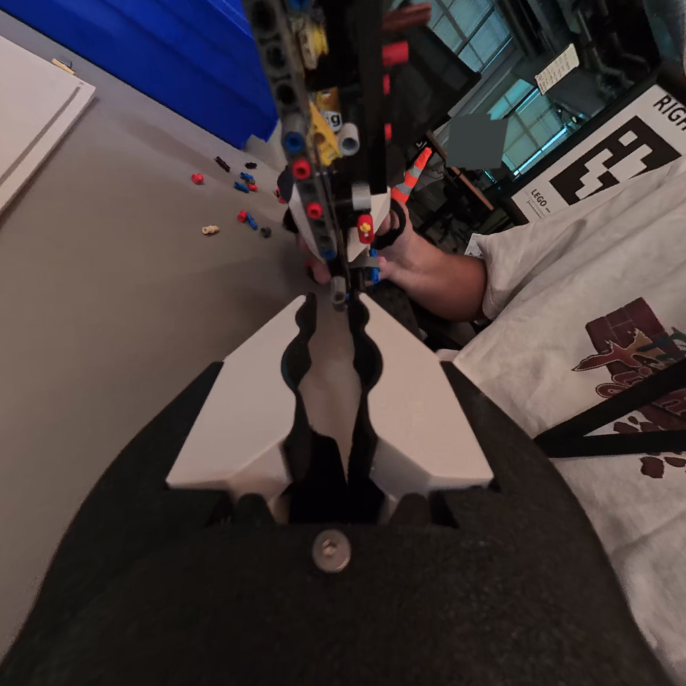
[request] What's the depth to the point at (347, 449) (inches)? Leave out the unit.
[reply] 9
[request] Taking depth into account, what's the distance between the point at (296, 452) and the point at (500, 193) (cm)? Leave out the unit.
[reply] 82
